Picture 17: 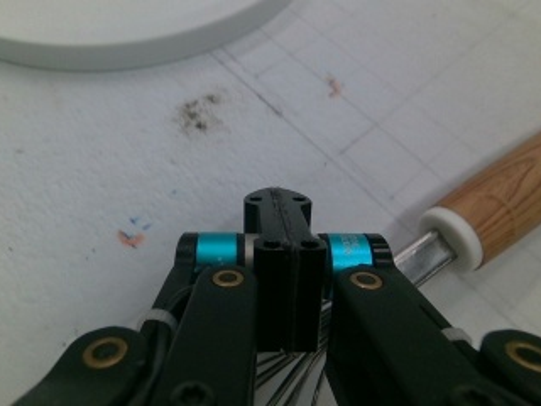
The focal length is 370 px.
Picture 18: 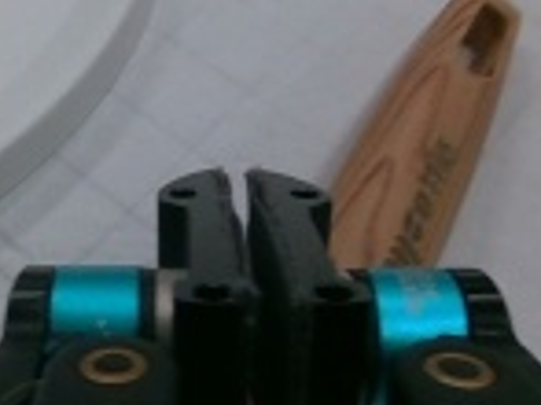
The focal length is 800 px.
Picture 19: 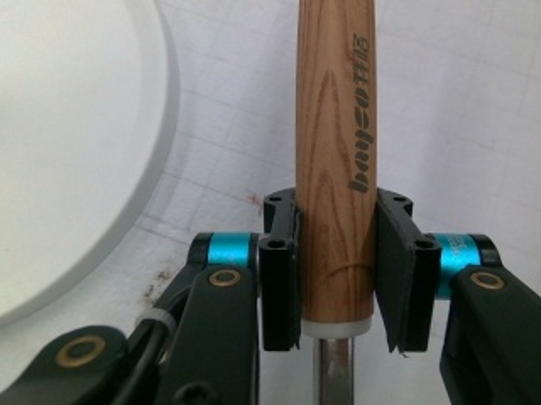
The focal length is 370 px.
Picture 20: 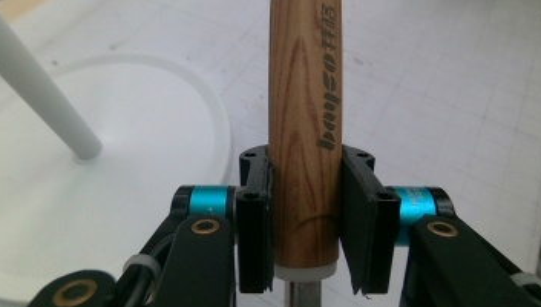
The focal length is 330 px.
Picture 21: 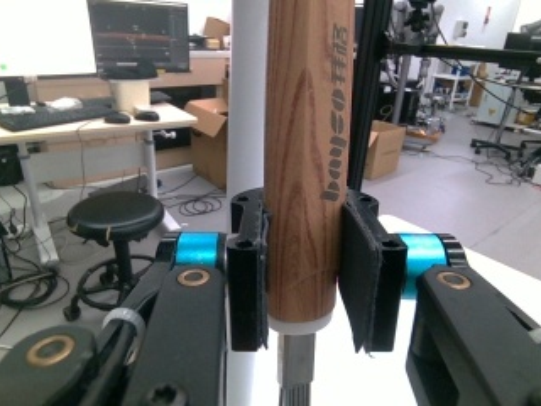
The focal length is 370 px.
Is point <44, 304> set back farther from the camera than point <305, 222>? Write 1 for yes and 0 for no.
1
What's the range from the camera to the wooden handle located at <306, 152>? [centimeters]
9.1 centimeters
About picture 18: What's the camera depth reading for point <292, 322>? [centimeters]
7.7 centimeters
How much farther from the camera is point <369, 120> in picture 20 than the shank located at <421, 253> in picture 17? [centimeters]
14.3 centimeters
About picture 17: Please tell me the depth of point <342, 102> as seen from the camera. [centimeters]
14.8 centimeters
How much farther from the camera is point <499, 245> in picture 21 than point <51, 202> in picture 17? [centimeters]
201.5 centimeters
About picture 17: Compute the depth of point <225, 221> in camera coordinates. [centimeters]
12.0 centimeters
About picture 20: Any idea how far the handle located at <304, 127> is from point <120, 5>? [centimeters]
35.5 centimeters
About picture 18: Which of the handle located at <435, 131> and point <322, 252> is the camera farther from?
the handle located at <435, 131>
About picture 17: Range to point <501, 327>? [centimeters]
11.6 centimeters
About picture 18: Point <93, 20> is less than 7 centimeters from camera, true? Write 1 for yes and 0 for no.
0
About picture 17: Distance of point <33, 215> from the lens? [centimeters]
11.3 centimeters
